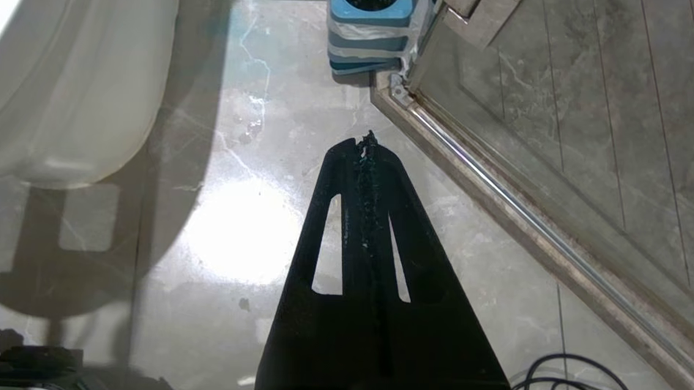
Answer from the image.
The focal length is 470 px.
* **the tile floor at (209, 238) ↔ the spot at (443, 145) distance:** 34.2 cm
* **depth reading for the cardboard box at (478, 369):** Not in this picture
